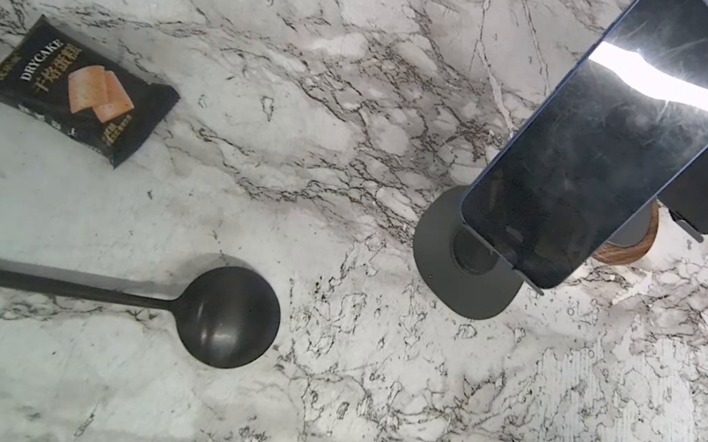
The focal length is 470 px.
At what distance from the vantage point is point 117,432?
9.69 inches

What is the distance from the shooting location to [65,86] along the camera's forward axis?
0.258 metres

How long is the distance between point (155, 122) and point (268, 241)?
85 millimetres

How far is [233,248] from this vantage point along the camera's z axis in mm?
276

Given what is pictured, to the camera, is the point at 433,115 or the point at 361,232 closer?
the point at 361,232

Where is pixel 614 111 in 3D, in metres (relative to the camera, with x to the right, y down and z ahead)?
(0.122, -0.048, 0.204)

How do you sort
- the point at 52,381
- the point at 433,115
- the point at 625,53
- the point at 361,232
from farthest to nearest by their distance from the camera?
the point at 433,115, the point at 361,232, the point at 52,381, the point at 625,53

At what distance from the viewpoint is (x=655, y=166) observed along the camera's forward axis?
20.5cm

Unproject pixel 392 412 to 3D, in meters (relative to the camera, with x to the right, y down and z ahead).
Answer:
(0.024, 0.103, 0.275)

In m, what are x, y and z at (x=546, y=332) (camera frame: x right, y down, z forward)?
(0.132, 0.070, 0.307)

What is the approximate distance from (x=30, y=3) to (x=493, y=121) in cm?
28.8

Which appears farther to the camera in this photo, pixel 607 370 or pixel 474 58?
pixel 474 58

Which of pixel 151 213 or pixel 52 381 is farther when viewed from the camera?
pixel 151 213

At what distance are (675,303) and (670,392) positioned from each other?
0.063 meters

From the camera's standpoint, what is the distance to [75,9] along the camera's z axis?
287mm

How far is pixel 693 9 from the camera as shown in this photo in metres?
0.183

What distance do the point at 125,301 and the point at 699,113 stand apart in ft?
0.936

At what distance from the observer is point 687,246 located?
1.150 feet

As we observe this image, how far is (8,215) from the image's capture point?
25.7 centimetres

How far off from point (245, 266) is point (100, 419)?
9.2 centimetres

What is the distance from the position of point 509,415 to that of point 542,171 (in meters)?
0.152

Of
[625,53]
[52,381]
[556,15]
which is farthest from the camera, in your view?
[556,15]

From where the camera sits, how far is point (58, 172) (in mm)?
266
